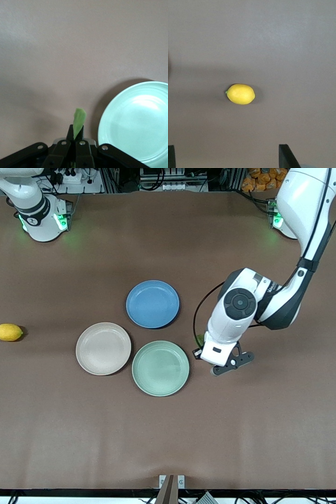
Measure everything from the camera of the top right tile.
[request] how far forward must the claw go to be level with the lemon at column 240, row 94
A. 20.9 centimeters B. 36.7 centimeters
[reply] B.
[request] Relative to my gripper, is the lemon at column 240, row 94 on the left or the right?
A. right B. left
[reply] A.
